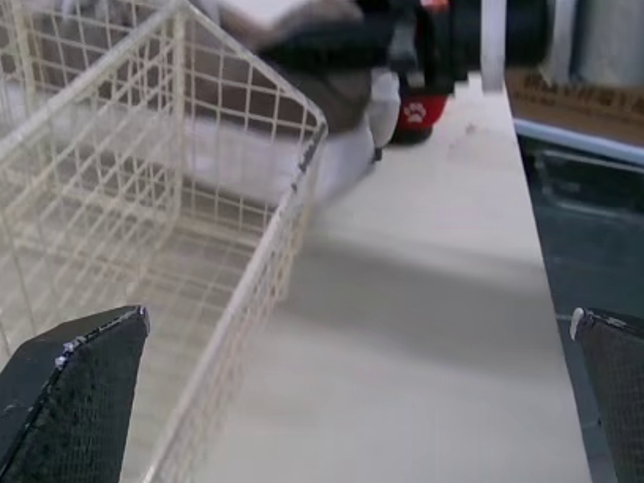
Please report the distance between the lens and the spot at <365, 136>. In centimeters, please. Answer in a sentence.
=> As far as I can tell, the spot at <365, 136> is 34.3 cm from the camera.
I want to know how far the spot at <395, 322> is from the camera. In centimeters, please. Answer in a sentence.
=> From the viewpoint of this photo, the spot at <395, 322> is 32.8 cm away.
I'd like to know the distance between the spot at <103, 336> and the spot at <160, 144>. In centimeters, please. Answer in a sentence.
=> The spot at <160, 144> lies at a distance from the spot at <103, 336> of about 24.2 cm.
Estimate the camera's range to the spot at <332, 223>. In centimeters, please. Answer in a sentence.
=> Along the camera's viewing axis, the spot at <332, 223> is 38.6 cm out.
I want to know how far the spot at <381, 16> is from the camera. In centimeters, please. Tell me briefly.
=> The depth of the spot at <381, 16> is 28.7 cm.
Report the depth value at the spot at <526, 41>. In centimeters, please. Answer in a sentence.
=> In camera coordinates, the spot at <526, 41> has a depth of 28.7 cm.
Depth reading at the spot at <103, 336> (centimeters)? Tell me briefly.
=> The spot at <103, 336> is at a depth of 8.0 cm.
